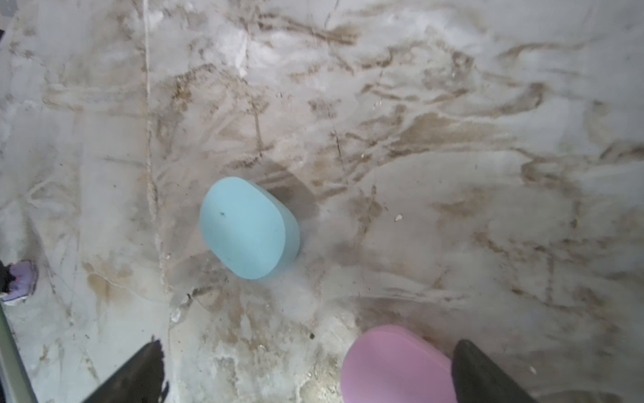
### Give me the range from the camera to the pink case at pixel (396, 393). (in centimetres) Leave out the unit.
13.4

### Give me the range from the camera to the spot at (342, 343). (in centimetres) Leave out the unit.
16.2

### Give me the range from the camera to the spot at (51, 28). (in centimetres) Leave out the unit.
31.8

